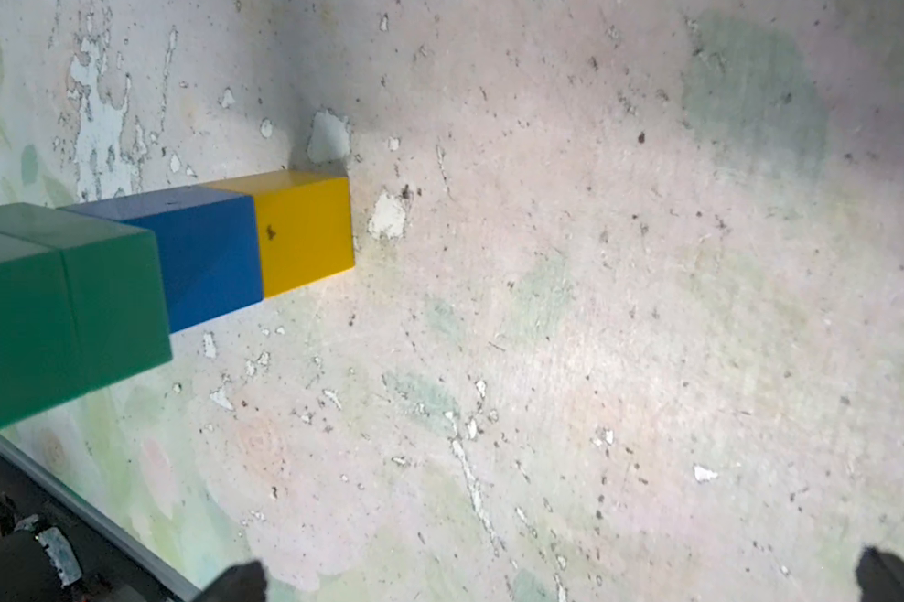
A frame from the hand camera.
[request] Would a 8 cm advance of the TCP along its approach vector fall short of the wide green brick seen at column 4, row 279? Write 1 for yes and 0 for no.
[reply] 0
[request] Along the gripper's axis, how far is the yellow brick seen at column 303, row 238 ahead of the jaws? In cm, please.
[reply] about 12 cm
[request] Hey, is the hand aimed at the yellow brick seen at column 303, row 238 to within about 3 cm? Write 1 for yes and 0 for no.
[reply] 0
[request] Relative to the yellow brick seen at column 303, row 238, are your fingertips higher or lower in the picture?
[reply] lower
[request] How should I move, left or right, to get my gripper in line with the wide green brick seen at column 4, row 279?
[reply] left
